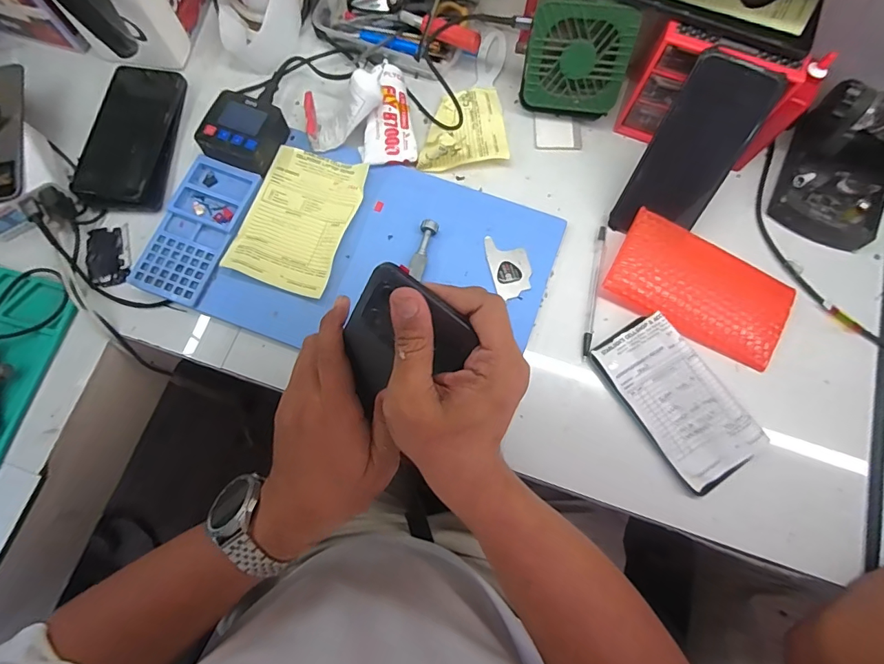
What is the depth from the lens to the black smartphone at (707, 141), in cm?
43.0
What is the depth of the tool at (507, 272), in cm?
45.8
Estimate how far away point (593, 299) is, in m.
0.45
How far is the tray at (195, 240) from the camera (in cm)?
45.4
